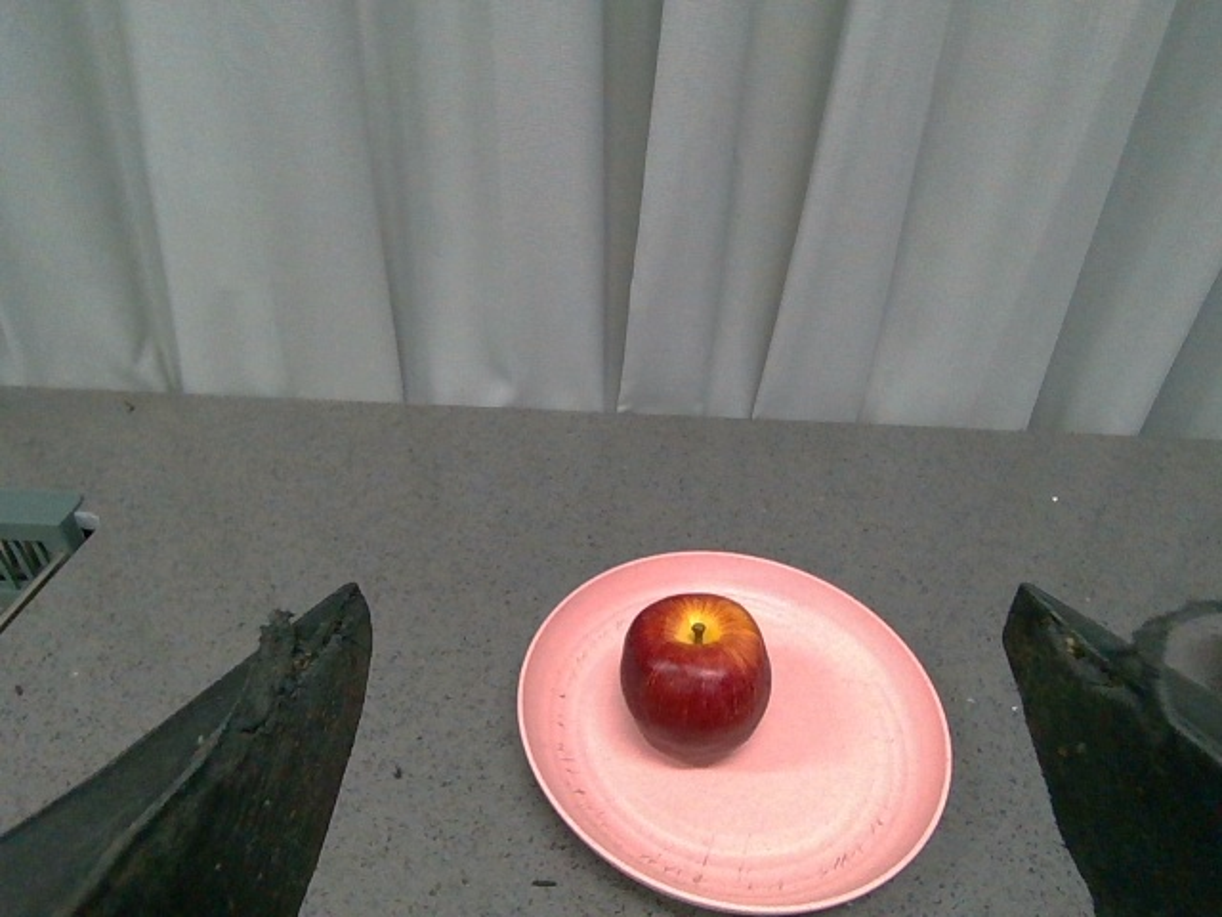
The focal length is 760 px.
the apple measured width (centimetres) = 7
the plate distance from lens (centimetres) = 37
